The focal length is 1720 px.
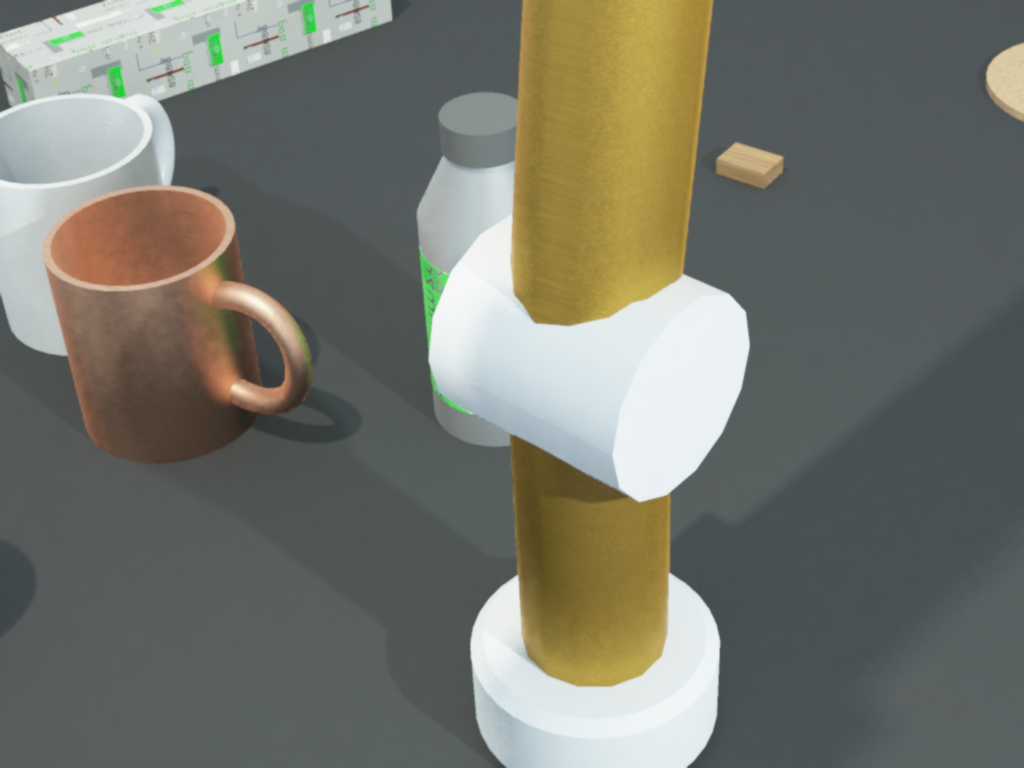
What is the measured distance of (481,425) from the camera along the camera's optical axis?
0.648 metres

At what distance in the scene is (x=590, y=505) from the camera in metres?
0.466

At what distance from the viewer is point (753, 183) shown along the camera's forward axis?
790 millimetres

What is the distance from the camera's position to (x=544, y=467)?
0.463m

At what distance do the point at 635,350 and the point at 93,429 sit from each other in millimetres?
305

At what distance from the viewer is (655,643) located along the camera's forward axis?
0.512 m

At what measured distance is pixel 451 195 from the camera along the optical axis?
59.9 centimetres

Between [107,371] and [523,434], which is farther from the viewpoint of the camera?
[107,371]

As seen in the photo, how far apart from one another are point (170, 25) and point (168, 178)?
0.131 m

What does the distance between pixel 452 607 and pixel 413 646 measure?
22mm

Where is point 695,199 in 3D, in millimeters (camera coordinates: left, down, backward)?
(-84, -84, -785)

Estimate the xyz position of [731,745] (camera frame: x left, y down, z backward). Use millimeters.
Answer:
(-68, 112, -536)

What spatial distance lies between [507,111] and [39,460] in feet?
0.744

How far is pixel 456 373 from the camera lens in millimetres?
456

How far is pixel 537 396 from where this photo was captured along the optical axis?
43.9 centimetres

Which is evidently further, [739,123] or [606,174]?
[739,123]

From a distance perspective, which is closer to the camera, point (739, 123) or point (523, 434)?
point (523, 434)
